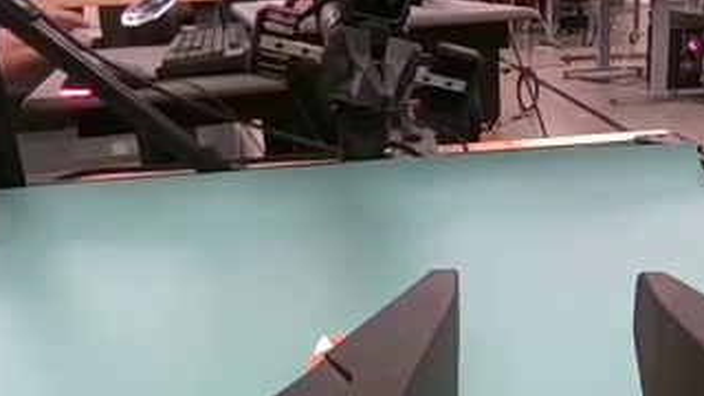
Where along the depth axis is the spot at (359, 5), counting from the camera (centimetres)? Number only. 56.5
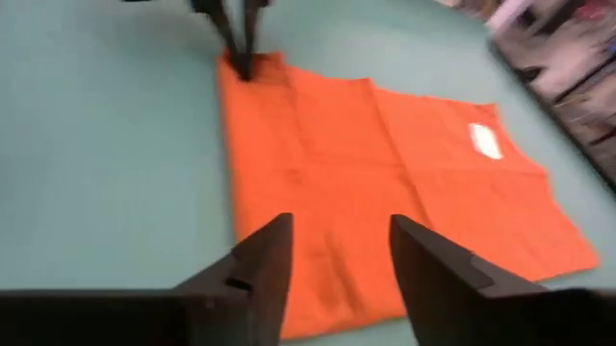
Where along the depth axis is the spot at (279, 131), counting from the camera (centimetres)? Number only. 28.7
